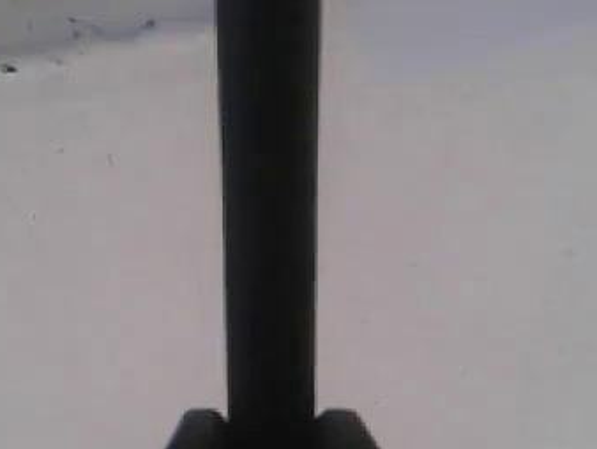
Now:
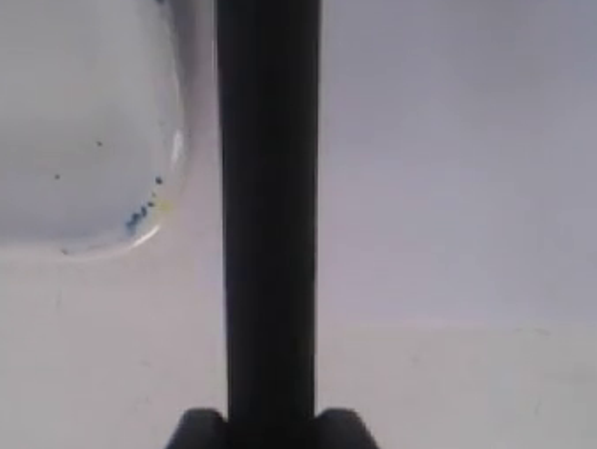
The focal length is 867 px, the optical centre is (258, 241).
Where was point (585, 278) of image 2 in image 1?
out of view
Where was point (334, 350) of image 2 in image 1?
[476, 86]
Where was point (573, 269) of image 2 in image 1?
out of view
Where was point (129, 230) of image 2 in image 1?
out of view
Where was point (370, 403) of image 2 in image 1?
[511, 132]
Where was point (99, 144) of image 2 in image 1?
out of view
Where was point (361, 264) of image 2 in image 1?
out of view
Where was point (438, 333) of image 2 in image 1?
[564, 47]
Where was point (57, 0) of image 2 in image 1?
out of view
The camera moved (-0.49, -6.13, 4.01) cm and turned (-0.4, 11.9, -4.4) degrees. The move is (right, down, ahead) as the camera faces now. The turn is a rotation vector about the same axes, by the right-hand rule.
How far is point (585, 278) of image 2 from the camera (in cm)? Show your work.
Match in image 1: out of view, so can't triangulate
Estimated depth ≈ 15.8 cm
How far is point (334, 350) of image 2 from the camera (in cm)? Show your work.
Match in image 1: (476, 86)
Lens distortion: small
With the camera's turn undone = (476, 86) rotated by (0.4, -11.9, 4.4) degrees = (303, 94)
Disparity in y = 94 - 350 = -256 px
Pixels from centre = 94 - 241 = -147 px
Depth = (focal length × move down - pixels from centre × move ahead) / disparity = (867 × (-6.13) - (-147) × 4.01) / (-256) = (-5314.71 - (-589.47)) / (-256) = -4725.24 / (-256) = 18.5 cm
